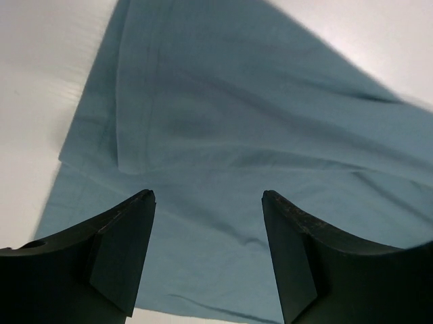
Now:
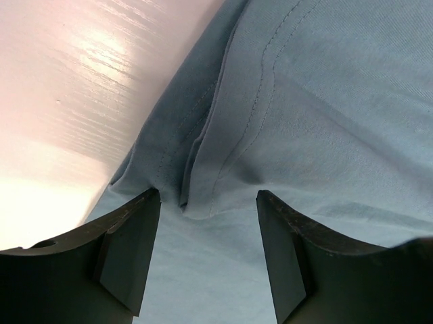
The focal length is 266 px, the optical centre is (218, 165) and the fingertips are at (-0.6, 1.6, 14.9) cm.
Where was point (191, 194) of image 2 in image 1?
[120, 151]
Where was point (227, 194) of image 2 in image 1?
[153, 153]
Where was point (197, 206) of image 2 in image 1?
[127, 161]
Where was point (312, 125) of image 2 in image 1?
[197, 89]
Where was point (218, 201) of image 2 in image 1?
[146, 159]
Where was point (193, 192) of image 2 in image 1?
[121, 149]
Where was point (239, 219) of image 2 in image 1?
[174, 179]
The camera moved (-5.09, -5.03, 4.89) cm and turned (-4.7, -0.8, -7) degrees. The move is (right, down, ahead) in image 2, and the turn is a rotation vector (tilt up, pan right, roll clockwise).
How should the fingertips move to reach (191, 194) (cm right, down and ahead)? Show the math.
In image 1: (120, 151)
Lens distortion: small
With the camera's turn undone = (120, 151) rotated by (4.7, 0.8, 7) degrees = (127, 117)
Disparity in y = 117 - 194 = -77 px
Pixels from centre = 117 - 165 = -48 px
Depth = (focal length * move down - pixels from centre * move ahead) / disparity = (266 * (-5.03) - (-48) * 4.89) / (-77) = (-1337.98 - (-234.72)) / (-77) = -1103.26 / (-77) = 14.3 cm
Right of the camera = (x - centre x) * depth / focal length = (191 - 218) * 14.3 / 266 = -1.5 cm
Down from the camera = (y - centre y) * depth / focal length = (194 - 165) * 14.3 / 266 = 1.6 cm
From the fingertips = (right, down, depth) - fingertips = (-1.5, 1.6, 14.3) - (-0.6, 1.6, 14.9) = (-0.9, 0.0, -0.6) cm
If I closed now, would that point be between the fingertips? yes
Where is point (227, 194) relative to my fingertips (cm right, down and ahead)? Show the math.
In image 1: (153, 153)
Lens distortion: small
With the camera's turn undone = (153, 153) rotated by (4.7, 0.8, 7) degrees = (160, 123)
Disparity in y = 123 - 194 = -71 px
Pixels from centre = 123 - 165 = -42 px
Depth = (focal length * move down - pixels from centre * move ahead) / disparity = (266 * (-5.03) - (-42) * 4.89) / (-71) = (-1337.98 - (-205.38)) / (-71) = -1132.6 / (-71) = 16.0 cm
Right of the camera = (x - centre x) * depth / focal length = (227 - 218) * 16.0 / 266 = 0.5 cm
Down from the camera = (y - centre y) * depth / focal length = (194 - 165) * 16.0 / 266 = 1.7 cm
From the fingertips = (right, down, depth) - fingertips = (0.5, 1.7, 16.0) - (-0.6, 1.6, 14.9) = (1.1, 0.1, 1.1) cm
If I closed now, would that point be between the fingertips? maybe
